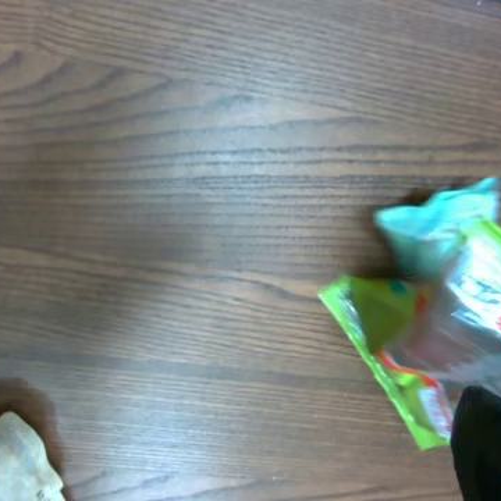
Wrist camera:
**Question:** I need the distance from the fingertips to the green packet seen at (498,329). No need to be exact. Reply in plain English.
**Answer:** Looks like 0.20 m.

